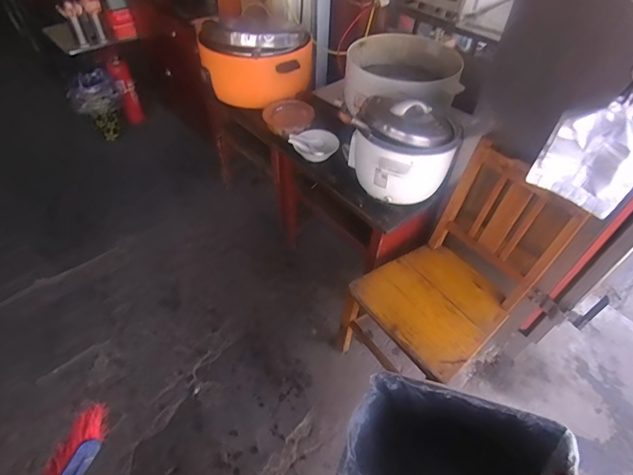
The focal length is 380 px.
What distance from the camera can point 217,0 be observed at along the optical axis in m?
1.70

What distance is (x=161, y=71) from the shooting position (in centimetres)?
205.2

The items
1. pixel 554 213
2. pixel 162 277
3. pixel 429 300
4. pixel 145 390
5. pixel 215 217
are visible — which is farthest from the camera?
pixel 215 217

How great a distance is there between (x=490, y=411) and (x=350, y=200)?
0.72 meters

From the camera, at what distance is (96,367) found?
4.476ft

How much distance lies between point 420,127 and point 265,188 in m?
1.20

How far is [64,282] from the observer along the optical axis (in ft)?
4.89

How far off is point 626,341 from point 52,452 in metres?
2.11

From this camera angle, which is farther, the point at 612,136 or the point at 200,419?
the point at 200,419

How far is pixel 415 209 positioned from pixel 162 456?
1109 mm

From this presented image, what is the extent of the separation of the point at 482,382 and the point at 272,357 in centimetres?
78.2

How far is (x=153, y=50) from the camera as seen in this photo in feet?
6.38

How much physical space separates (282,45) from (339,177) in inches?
22.43

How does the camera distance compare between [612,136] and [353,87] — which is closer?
[612,136]

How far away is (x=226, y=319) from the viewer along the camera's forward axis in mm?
1534

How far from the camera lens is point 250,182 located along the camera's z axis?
7.143ft

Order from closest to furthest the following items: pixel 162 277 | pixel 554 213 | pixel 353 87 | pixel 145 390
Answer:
1. pixel 554 213
2. pixel 145 390
3. pixel 353 87
4. pixel 162 277

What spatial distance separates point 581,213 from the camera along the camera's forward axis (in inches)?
35.55

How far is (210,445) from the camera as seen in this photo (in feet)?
3.97

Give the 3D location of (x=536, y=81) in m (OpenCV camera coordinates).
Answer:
(0.597, -0.422, 1.029)

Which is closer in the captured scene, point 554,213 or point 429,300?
point 554,213

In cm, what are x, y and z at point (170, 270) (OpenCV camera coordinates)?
(-65.8, 14.8, 170.4)

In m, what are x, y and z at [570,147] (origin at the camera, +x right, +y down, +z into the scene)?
(0.564, -0.199, 0.842)
